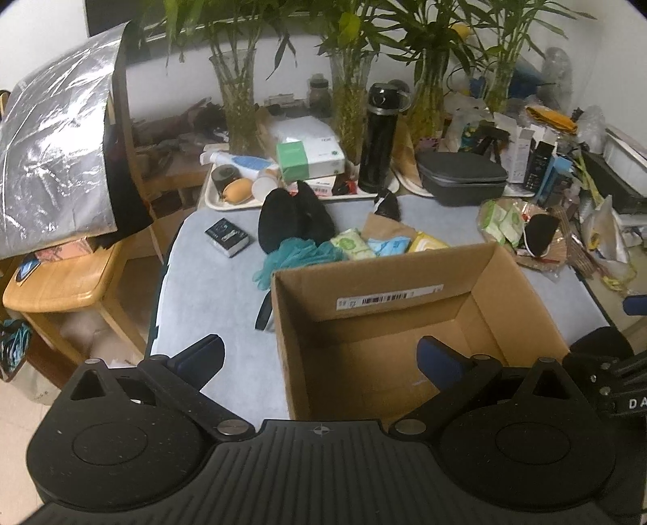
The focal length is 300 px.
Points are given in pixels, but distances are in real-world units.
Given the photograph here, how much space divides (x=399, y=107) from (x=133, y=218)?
64.7 centimetres

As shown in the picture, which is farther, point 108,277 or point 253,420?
point 108,277

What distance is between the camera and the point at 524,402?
0.199 feet

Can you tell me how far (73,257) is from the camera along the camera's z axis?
54.2 cm

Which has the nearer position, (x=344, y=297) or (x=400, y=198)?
(x=344, y=297)

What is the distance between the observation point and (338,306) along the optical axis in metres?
0.325

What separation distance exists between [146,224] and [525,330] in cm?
81.5

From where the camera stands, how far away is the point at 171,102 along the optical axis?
3.266 feet

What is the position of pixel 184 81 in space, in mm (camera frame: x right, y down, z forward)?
(-550, -756, 945)

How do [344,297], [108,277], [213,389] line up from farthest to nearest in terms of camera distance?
1. [108,277]
2. [213,389]
3. [344,297]

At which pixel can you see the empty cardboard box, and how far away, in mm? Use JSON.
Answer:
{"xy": [400, 283], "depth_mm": 319}

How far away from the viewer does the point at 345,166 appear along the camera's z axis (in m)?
0.644

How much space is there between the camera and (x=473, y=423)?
57mm

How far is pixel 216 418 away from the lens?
0.062m

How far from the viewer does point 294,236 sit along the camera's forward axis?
1.557 feet

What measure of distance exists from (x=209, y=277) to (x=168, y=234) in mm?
658

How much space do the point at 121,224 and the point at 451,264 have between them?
67.2cm

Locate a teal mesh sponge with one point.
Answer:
(297, 255)

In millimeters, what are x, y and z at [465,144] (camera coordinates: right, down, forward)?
(407, -350, 722)
